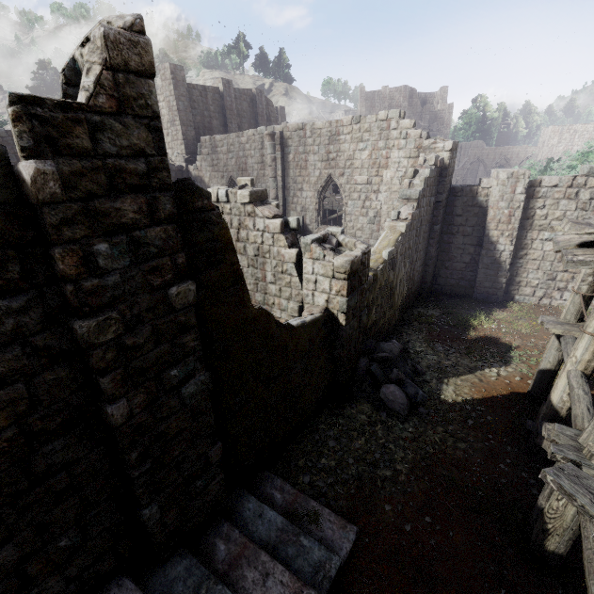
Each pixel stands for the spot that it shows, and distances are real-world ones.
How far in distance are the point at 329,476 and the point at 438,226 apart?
1256cm

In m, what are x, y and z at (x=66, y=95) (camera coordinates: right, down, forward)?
(-2.56, -2.24, 3.34)

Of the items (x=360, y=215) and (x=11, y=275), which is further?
(x=360, y=215)

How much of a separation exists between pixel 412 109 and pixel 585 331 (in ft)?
257

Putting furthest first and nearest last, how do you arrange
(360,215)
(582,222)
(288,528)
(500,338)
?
(360,215) → (500,338) → (288,528) → (582,222)

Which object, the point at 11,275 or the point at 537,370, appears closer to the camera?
the point at 11,275

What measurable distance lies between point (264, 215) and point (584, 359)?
8050 millimetres

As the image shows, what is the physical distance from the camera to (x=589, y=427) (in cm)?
432

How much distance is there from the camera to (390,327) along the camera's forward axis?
491 inches

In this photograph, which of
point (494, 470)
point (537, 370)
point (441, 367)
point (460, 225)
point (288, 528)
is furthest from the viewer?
point (460, 225)

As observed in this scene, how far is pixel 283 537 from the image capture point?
5.32m

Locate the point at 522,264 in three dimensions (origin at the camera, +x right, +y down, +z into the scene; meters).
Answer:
(11.24, -1.61, 15.01)

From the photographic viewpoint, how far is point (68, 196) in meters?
2.69

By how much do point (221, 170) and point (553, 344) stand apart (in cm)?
2174

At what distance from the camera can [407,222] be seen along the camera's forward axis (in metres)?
11.9

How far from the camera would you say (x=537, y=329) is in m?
12.6

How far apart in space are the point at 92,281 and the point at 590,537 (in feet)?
20.1

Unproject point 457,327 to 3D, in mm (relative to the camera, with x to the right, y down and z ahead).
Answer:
(7038, 1306, 13192)

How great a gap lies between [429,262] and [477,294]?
321cm

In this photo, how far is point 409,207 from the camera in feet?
40.4

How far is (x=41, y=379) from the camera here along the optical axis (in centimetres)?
308

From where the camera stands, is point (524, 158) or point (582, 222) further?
point (524, 158)

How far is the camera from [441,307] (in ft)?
49.9
